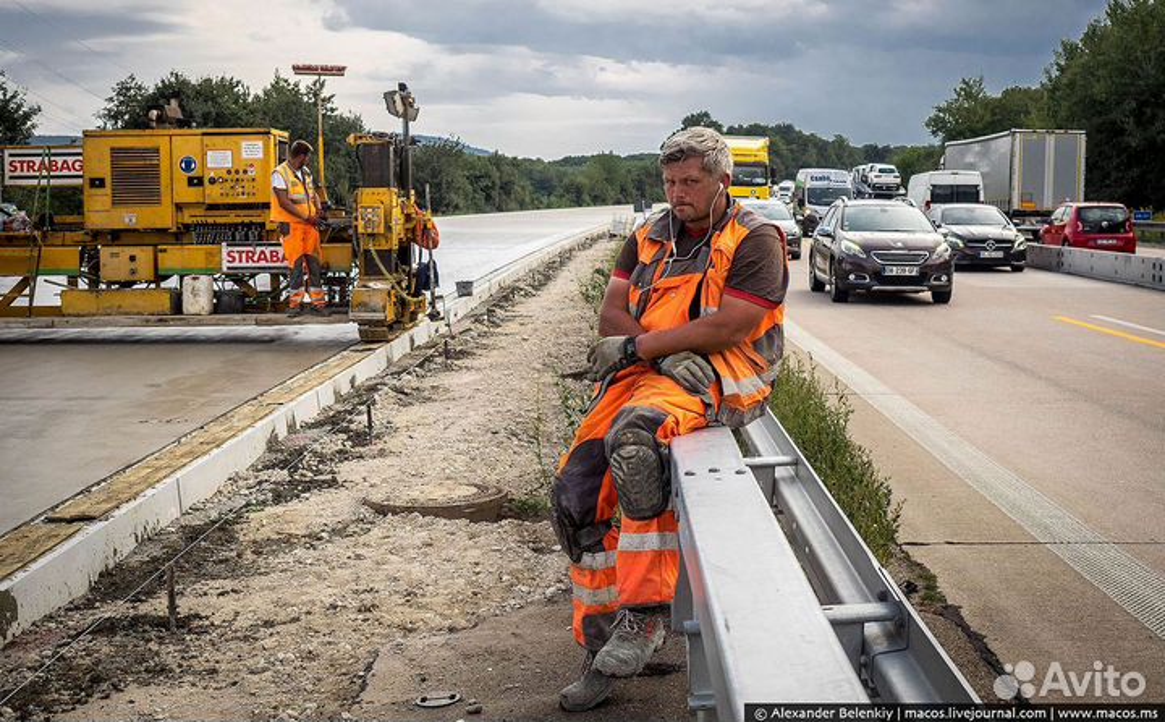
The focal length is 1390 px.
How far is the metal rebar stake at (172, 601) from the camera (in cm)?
580.5
